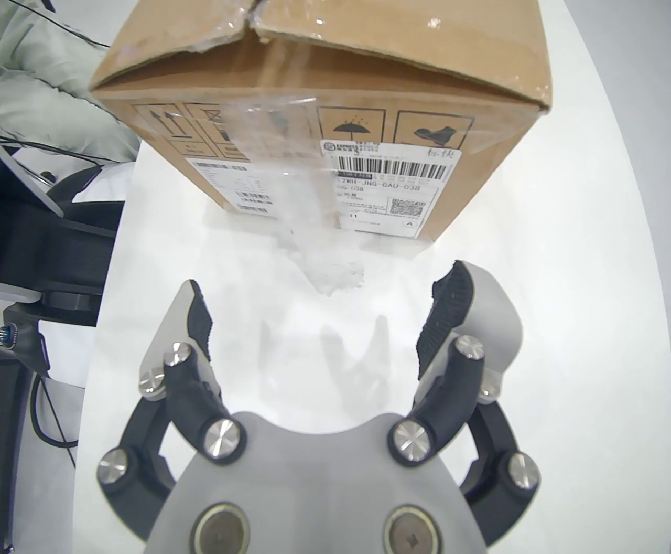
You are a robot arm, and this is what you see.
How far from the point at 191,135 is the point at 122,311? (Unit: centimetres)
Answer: 24.2 centimetres.
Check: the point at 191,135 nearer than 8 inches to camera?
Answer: Yep.
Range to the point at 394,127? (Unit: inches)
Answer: 4.4 inches.
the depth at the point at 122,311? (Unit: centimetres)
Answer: 28.3 centimetres.
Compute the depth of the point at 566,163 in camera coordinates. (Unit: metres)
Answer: 0.233 metres.
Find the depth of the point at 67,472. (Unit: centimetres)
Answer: 80.7 centimetres.
